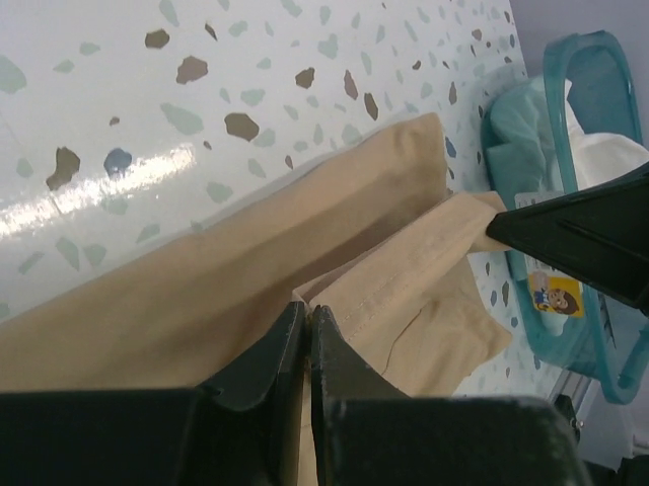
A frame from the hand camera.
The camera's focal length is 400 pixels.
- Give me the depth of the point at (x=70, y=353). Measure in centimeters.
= 16.6
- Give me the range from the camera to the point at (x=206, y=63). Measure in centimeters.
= 21.2
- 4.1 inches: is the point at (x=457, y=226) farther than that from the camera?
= yes
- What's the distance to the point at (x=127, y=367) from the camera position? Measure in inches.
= 7.1
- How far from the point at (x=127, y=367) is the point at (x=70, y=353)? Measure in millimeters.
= 24
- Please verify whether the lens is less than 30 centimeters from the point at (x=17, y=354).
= yes
